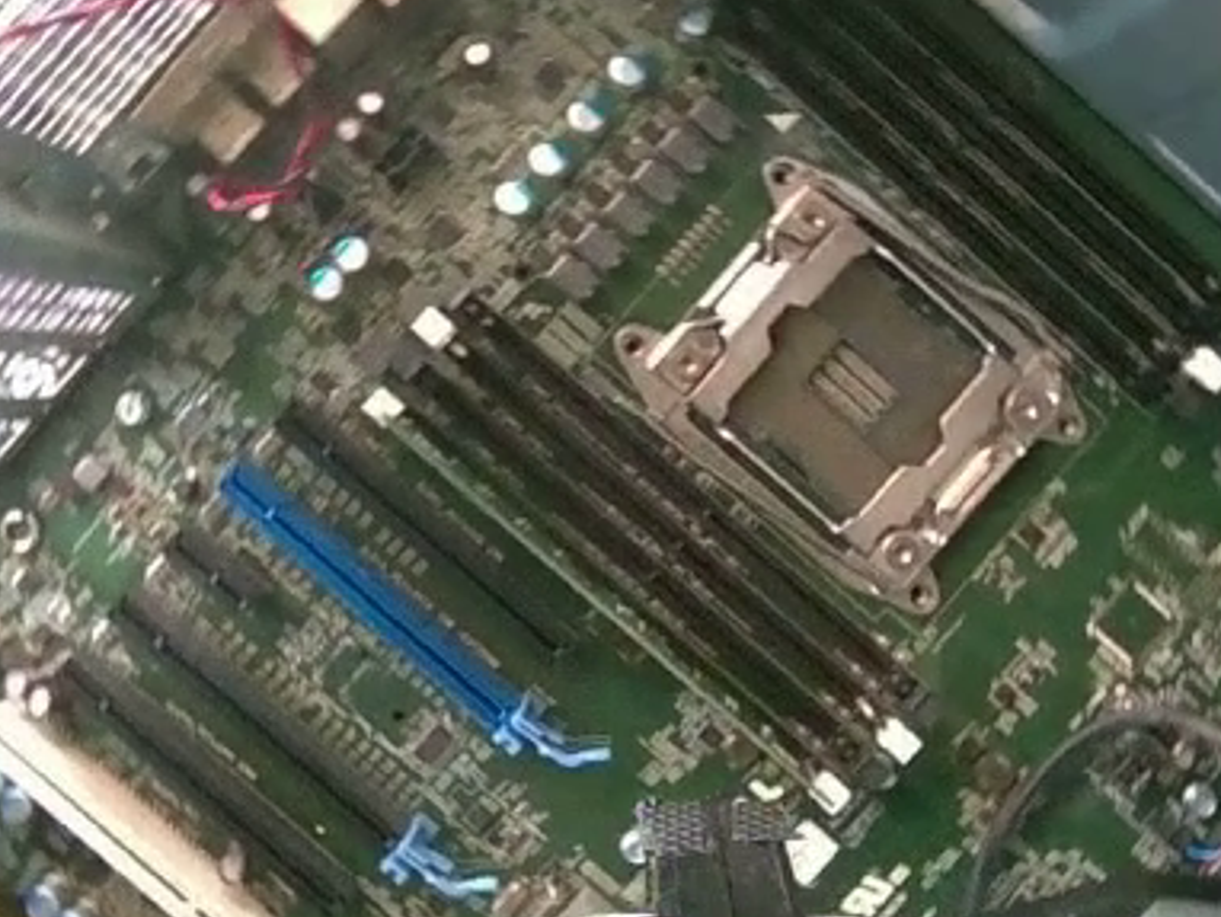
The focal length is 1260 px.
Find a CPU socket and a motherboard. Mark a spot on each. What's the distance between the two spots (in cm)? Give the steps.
CPU socket: at (851, 388), depth ≈ 31.3 cm
Motherboard: at (714, 394), depth ≈ 30.5 cm
Difference across the image ≈ 3.5 cm
Depth difference = 31.3 − 30.5 = 0.8 cm
Total distance = √(difference across the image² + depth difference²) = √(3.5² + 0.8²) = 3.6 cm
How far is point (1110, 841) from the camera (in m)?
0.314
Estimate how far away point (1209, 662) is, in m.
0.316
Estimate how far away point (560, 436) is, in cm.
30.7
